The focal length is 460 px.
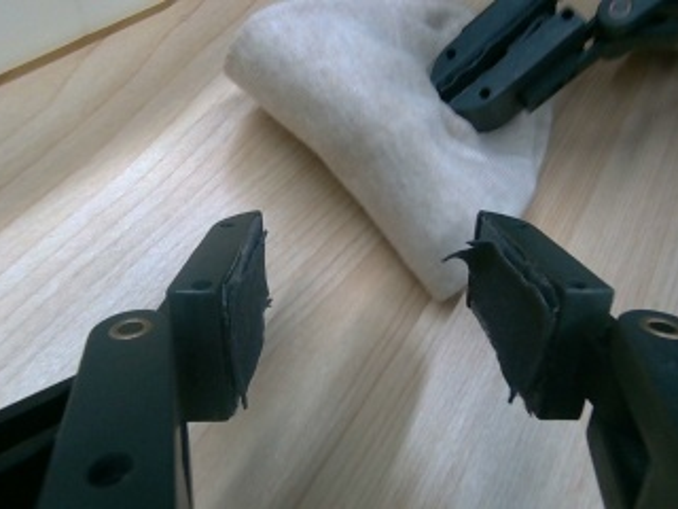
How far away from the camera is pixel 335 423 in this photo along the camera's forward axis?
0.106 m

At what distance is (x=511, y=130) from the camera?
132 millimetres

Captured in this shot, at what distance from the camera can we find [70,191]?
0.122 meters

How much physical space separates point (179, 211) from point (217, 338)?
73 millimetres

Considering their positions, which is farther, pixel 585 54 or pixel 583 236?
pixel 583 236

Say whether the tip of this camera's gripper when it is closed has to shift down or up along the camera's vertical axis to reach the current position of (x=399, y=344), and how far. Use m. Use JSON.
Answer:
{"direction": "down", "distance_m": 0.021}

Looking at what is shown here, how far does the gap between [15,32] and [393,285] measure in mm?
126

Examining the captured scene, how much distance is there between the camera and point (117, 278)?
113mm

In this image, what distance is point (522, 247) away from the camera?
0.247 ft

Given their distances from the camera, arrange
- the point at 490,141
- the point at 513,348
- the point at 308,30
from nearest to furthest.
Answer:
the point at 513,348 → the point at 308,30 → the point at 490,141

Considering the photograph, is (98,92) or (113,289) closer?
(113,289)

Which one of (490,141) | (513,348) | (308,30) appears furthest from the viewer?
(490,141)

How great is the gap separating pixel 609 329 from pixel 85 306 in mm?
107

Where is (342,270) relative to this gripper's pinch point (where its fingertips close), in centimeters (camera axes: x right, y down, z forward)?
(-0.9, 0.2, 1.4)

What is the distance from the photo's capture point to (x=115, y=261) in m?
0.115

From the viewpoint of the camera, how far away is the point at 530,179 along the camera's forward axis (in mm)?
133

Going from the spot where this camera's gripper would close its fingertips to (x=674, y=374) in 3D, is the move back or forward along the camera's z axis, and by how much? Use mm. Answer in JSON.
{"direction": "back", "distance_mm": 61}

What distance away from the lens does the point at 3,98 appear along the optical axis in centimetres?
13.3

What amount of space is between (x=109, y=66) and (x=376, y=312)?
0.115m

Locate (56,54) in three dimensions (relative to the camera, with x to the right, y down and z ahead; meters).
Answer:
(-0.088, -0.062, 0.142)

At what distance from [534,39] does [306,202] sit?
7.6 cm

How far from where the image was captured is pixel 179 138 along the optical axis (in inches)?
5.41

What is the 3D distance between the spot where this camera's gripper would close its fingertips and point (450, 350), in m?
0.031

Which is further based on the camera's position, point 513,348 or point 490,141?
point 490,141

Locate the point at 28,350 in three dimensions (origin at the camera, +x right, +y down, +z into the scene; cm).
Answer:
(-6.9, 2.2, 10.1)

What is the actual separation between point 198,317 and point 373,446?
62 mm

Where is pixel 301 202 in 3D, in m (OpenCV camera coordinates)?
(-0.011, -0.015, 0.134)
